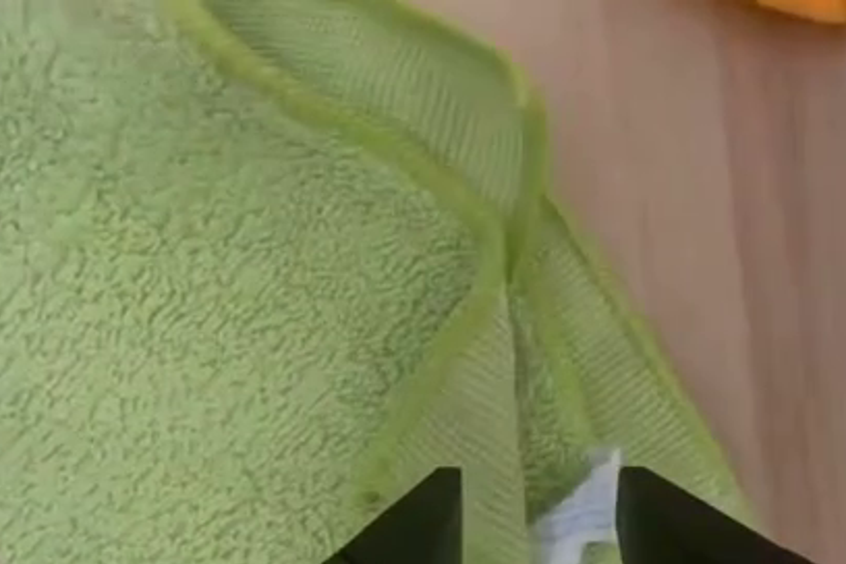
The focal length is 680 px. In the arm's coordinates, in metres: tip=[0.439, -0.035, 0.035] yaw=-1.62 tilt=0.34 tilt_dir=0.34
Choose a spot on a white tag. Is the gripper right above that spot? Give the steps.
White tag: at (577, 525)
Where the gripper would land: (559, 460)
Error right in the image ≈ 0.005 m
Error up in the image ≈ -0.013 m
Image right, in the arm's axes = (cos(yaw), sin(yaw)) = (cos(-1.62), sin(-1.62)) = (-0.049, -0.999)
Image up, in the arm's axes = (-sin(yaw), cos(yaw)) = (0.999, -0.049)
Move = error right × image right + error up × image up = 0.005 × (-0.049, -0.999) + (-0.013) × (0.999, -0.049) = (-0.013, -0.004) m
Target = tip + move = (0.439, -0.035) + (-0.013, -0.004) = (0.426, -0.039) m
Length of the move = √((-0.013)² + (-0.004)²) = 0.014 m
Lined up (within 0.02 m)? 0.014 < 0.02, so yes
